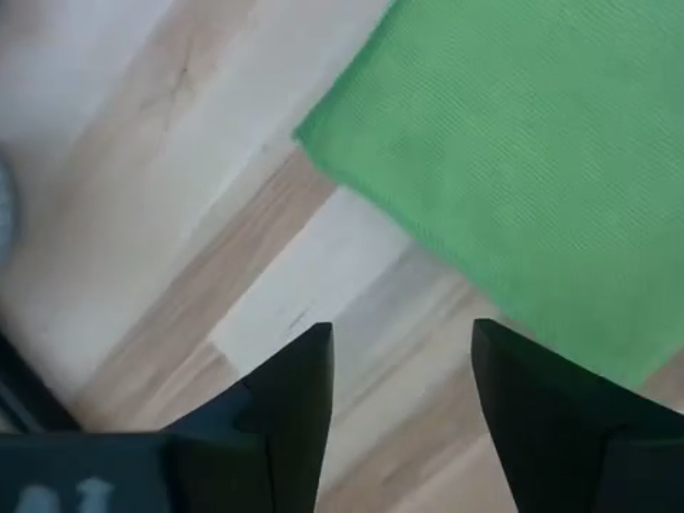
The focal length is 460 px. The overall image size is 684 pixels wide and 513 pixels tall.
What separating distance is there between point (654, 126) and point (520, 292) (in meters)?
0.087

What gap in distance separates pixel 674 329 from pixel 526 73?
12.6 centimetres

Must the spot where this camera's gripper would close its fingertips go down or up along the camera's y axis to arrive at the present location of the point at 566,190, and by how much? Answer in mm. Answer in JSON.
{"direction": "up", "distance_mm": 49}

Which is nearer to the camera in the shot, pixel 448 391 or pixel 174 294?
pixel 448 391

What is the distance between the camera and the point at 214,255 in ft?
0.809

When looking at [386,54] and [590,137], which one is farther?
[386,54]

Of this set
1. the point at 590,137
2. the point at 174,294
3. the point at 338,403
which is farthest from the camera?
the point at 174,294

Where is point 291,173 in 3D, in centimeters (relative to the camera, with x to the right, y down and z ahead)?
(-2.5, -4.1, 23.0)

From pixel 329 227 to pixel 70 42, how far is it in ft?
0.597

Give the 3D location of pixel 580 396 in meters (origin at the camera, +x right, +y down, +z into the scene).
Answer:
(0.035, 0.021, 0.066)

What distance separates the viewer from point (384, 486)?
23.1 centimetres

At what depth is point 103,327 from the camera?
0.271 m

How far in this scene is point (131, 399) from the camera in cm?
27.1

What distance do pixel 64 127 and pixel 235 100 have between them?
109 millimetres

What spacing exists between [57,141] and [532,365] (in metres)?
0.286

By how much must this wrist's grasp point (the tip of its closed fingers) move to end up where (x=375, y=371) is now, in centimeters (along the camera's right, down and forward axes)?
(0.3, 3.6, 11.8)

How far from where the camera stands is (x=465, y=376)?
21.5 cm

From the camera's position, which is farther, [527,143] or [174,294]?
[174,294]

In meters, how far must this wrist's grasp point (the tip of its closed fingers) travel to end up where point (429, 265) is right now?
0.110

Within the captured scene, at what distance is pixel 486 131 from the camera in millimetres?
202

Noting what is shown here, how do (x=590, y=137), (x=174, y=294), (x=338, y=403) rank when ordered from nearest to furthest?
(x=590, y=137) < (x=338, y=403) < (x=174, y=294)

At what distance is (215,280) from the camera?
0.248 meters

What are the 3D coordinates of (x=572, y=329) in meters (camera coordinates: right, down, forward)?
(0.102, 0.032, 0.199)

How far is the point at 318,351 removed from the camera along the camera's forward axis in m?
0.087

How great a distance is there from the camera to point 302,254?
232 millimetres

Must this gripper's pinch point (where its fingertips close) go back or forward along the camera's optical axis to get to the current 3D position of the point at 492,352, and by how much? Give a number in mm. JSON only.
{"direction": "back", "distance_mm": 19}

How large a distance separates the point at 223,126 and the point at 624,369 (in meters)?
0.221
